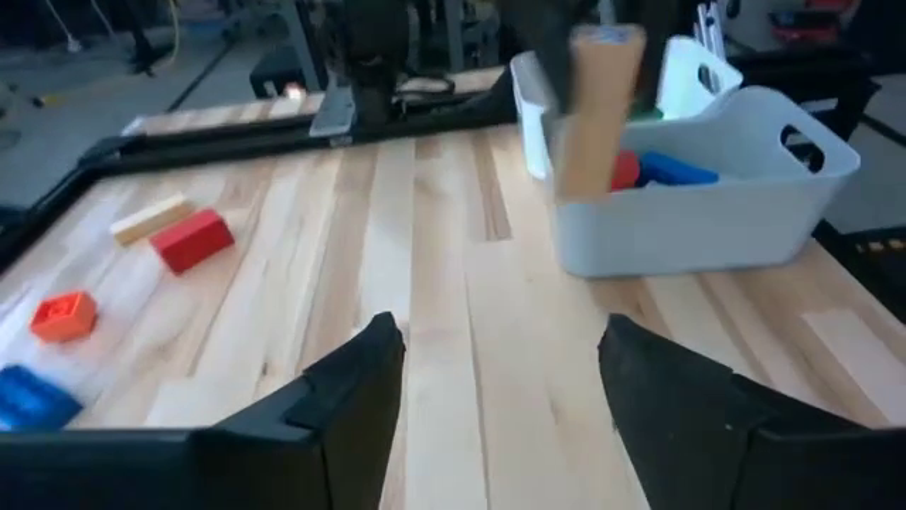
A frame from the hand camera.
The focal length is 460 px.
Side offset from my fingertips to the blue block located at x=38, y=408? Answer in millimeters.

Left 279 mm.

Please estimate how far the blue block located at x=38, y=408 lies ahead of the gripper tips along its pointing axis. Answer in millimeters.

143 mm.

To point directly at the blue block located at x=38, y=408, which way does the arm need to shift in the wrist camera view, upward or downward?

Down.

